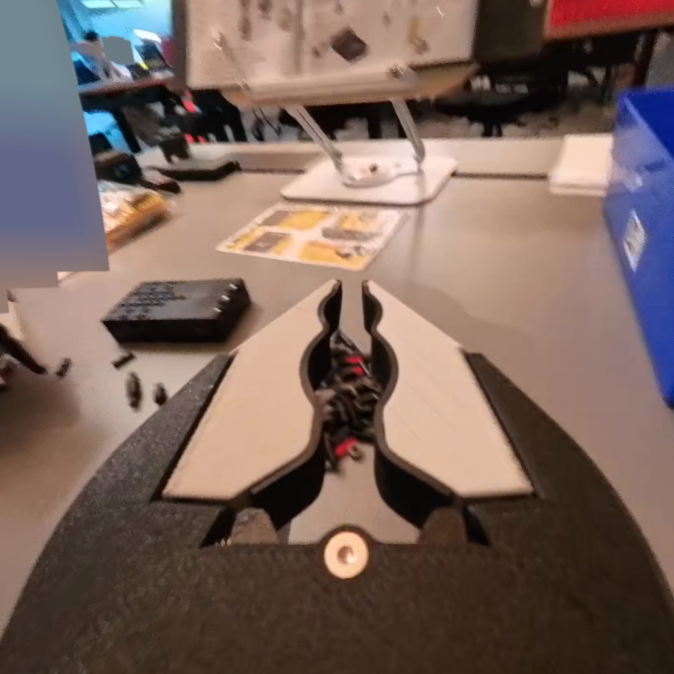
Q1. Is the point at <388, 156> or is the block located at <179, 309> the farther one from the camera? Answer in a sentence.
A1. Between the point at <388, 156> and the block located at <179, 309>, the object deeper in the scene is the point at <388, 156>.

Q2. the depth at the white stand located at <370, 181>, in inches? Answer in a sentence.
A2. The white stand located at <370, 181> lies at roughly 19.6 in from the camera.

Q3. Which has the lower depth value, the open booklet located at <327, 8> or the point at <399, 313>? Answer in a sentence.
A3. In the comparison between the open booklet located at <327, 8> and the point at <399, 313>, the closer to the camera is the point at <399, 313>.

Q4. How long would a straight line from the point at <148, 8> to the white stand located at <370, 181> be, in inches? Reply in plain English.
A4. Straight-line distance, the point at <148, 8> to the white stand located at <370, 181>: 256.9 in.

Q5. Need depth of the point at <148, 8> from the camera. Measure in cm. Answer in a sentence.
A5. Along the camera's viewing axis, the point at <148, 8> is 485.6 cm out.

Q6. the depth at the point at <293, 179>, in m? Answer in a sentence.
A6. The point at <293, 179> appears at a camera distance of 0.585 m.

